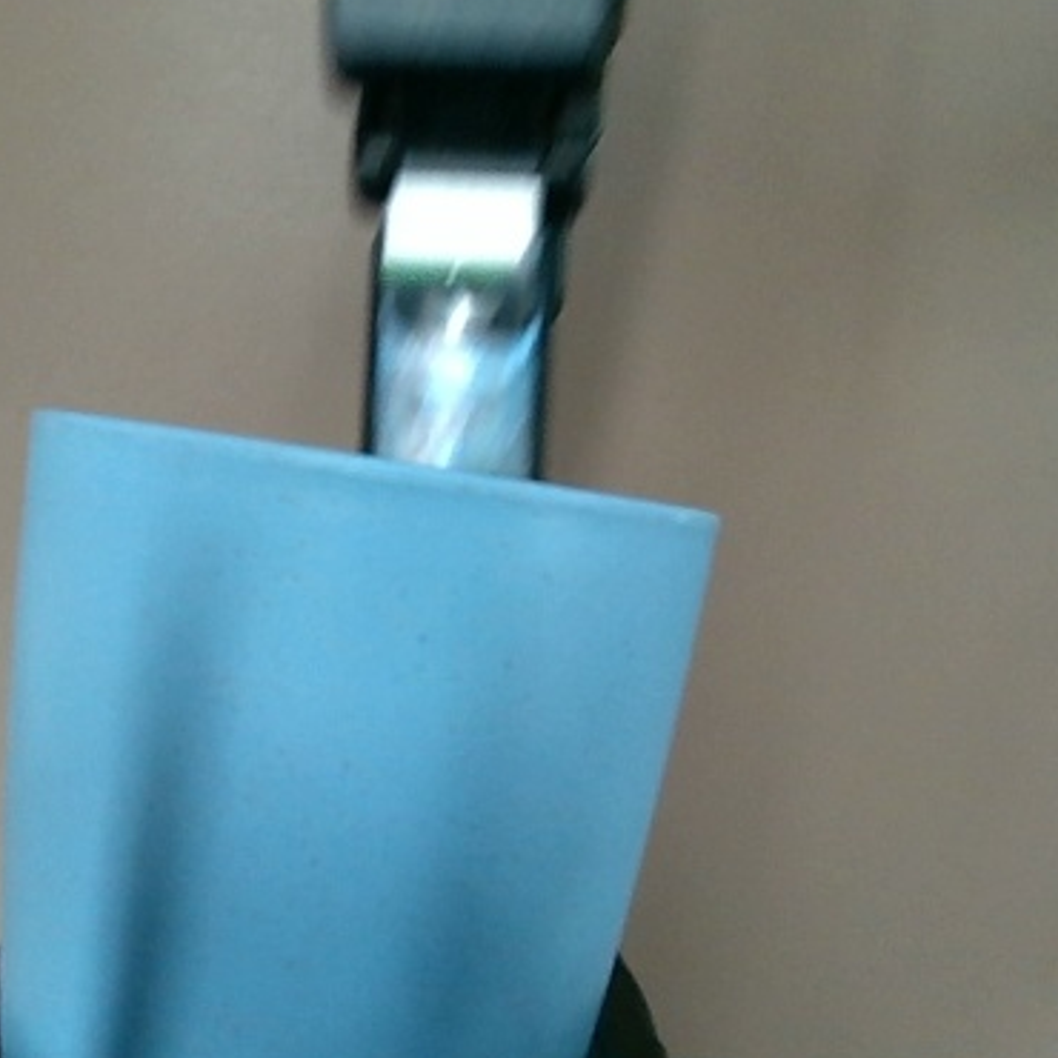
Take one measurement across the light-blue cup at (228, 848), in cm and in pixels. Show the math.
Real size ≈ 7.3 cm
Edges: (7, 815), (626, 908)
Size in the image = √((626 - 7)² + (908 - 815)²) = 626 px
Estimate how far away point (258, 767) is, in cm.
11.0
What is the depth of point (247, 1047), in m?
0.118
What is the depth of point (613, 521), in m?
0.109
